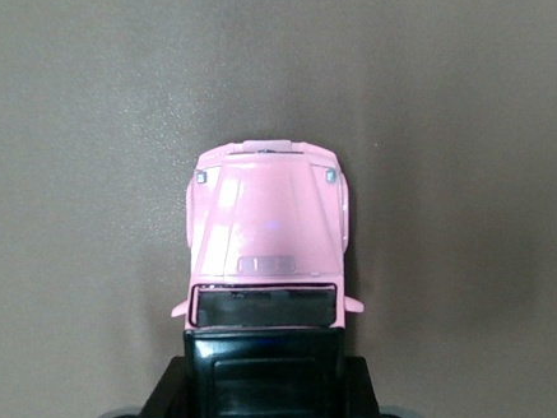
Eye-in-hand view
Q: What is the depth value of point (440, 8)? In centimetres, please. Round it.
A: Approx. 17 centimetres
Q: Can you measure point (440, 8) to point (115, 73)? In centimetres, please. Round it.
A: Approx. 12 centimetres
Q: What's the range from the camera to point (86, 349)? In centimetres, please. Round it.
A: Approx. 18 centimetres
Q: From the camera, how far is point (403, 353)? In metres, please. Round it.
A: Approx. 0.18 metres
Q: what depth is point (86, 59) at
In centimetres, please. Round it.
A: Approx. 17 centimetres
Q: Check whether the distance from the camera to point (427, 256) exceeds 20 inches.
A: No
